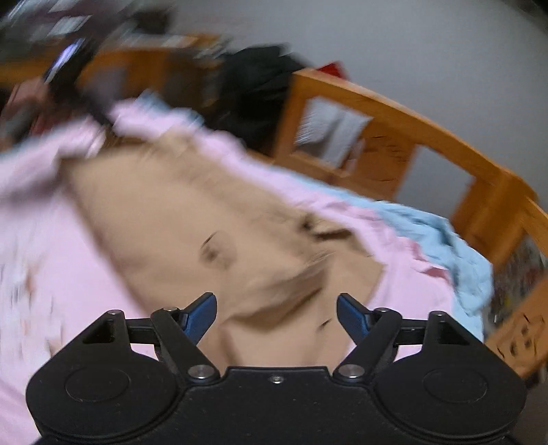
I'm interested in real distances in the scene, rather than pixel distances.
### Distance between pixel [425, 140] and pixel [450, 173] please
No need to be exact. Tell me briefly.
I'd say 154 cm.

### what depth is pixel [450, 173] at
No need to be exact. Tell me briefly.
The depth is 158 cm.

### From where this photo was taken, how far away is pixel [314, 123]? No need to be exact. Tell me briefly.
Around 87 cm.

